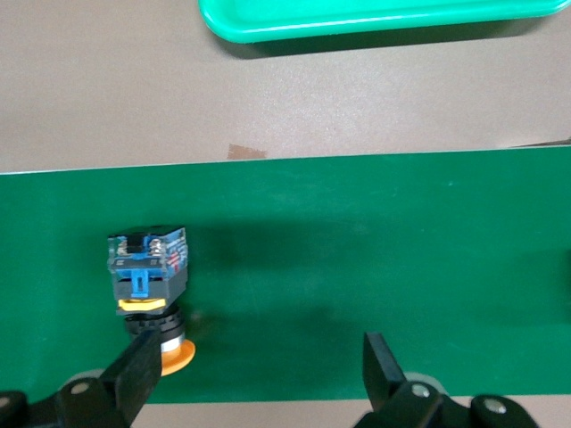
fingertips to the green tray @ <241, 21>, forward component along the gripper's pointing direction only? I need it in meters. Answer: around 0.097 metres
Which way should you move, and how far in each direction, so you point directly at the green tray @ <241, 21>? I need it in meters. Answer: left 0.021 metres, then up 0.185 metres
